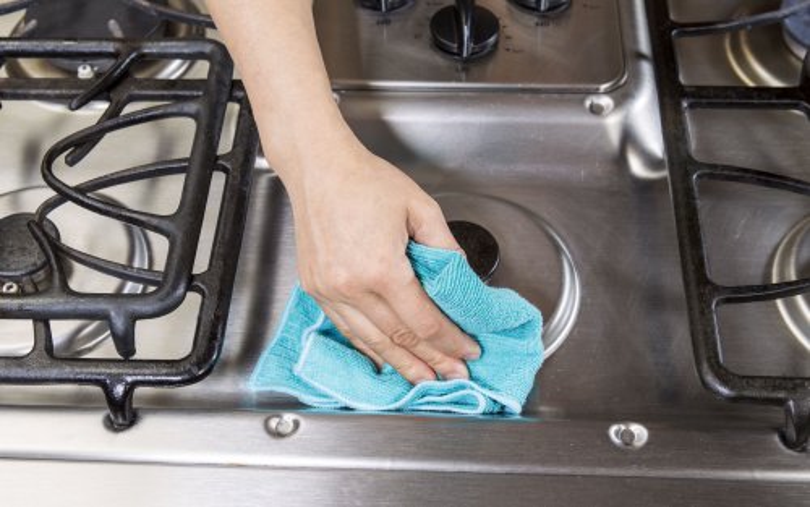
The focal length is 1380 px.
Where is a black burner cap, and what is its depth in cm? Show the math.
Location: (477, 247)
Edge pixels: (459, 221), (493, 272)
Apparent size = sqrt((493 - 459)**2 + (272 - 221)**2) = 61 px
Physical size ~ 3.9 cm
Distance = focal length * physical size / apparent size = 1380 * 3.9 / 61 = 88.2 cm
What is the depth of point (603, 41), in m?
0.96
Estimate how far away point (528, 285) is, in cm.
86.9
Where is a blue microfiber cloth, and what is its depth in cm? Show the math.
Location: (373, 391)
Edge pixels: (253, 371), (538, 336)
Apparent size = sqrt((538 - 253)**2 + (371 - 336)**2) = 287 px
Physical size ~ 16.6 cm
Distance = focal length * physical size / apparent size = 1380 * 16.6 / 287 = 79.8 cm
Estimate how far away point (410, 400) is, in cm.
78.9
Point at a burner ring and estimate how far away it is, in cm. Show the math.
Location: (524, 256)
Edge pixels: (472, 193), (575, 321)
Apparent size = sqrt((575 - 472)**2 + (321 - 193)**2) = 164 px
Physical size ~ 10.6 cm
Distance = focal length * physical size / apparent size = 1380 * 10.6 / 164 = 89.2 cm
